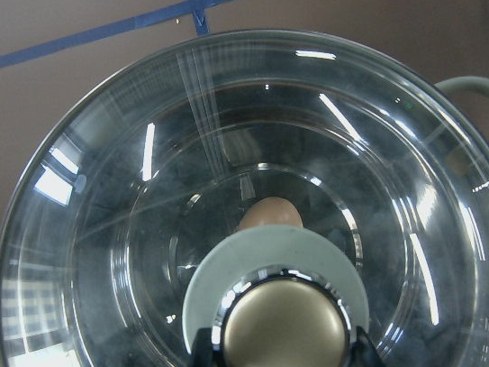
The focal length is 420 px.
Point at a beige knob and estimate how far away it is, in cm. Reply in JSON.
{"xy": [283, 340], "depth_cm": 13.8}
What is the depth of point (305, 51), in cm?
19.4
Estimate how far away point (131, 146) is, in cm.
21.9
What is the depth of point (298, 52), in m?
0.195
